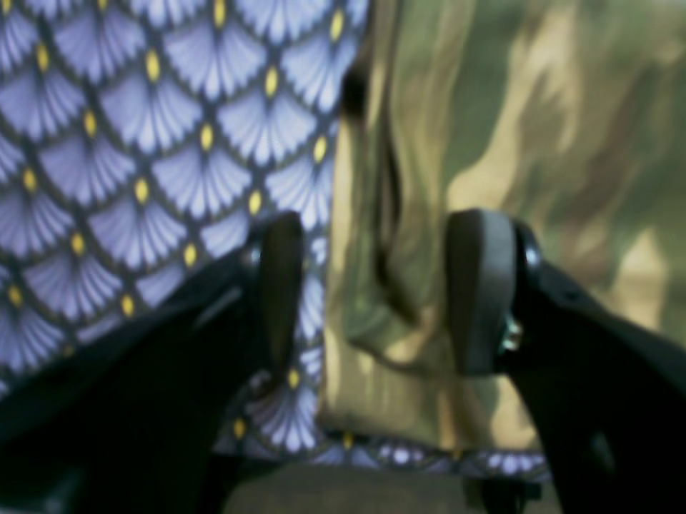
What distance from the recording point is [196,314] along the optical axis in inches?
2.98

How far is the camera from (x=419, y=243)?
12.5 centimetres

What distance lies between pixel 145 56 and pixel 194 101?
0.02 metres

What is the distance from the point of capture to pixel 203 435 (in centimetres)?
8.0

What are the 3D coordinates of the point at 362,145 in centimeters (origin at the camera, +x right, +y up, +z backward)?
(0.7, 3.7, -13.0)

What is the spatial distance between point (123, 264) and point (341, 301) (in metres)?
0.08

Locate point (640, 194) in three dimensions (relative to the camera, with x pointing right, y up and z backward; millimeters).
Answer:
(100, 21, -122)

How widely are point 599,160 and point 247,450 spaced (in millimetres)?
157

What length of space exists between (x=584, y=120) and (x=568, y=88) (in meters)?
0.01

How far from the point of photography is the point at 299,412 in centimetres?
13.8

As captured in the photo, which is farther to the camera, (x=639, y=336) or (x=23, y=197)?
(x=23, y=197)

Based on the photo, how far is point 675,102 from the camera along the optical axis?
0.388 feet

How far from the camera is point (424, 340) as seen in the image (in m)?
0.13

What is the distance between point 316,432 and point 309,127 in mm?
106

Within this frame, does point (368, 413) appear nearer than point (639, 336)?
No

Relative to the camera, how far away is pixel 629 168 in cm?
12.1

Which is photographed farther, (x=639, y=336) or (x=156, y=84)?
(x=156, y=84)

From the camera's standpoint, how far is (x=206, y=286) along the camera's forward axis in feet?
0.27

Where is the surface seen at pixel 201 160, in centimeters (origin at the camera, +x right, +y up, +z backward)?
(-4.8, 3.3, -13.7)

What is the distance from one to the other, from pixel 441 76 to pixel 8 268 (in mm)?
163

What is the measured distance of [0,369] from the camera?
147 millimetres
